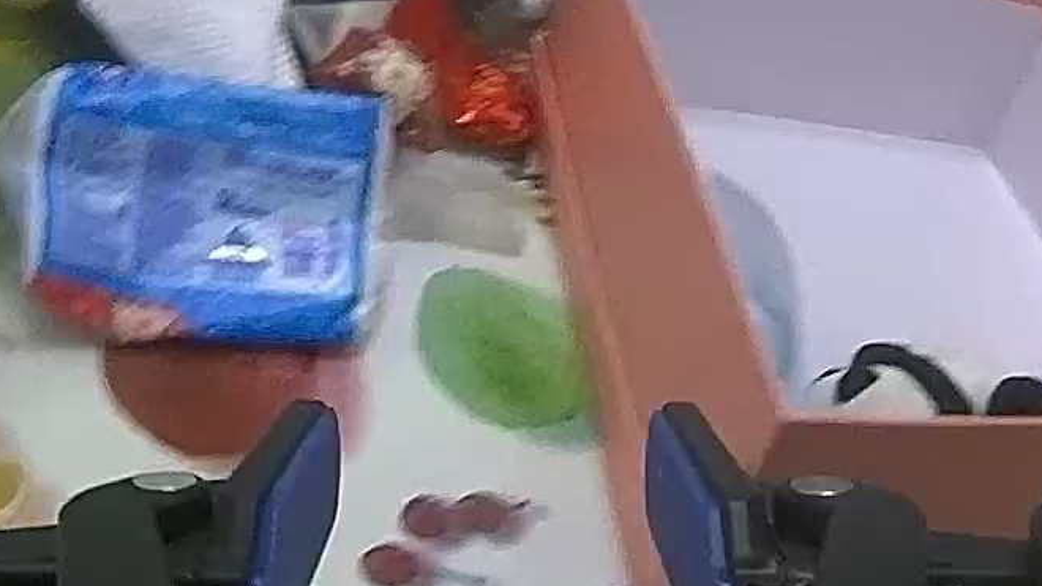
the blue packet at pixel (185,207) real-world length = 5.9 in.
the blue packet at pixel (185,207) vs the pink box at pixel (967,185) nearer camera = The blue packet.
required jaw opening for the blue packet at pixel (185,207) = 4.0 in.
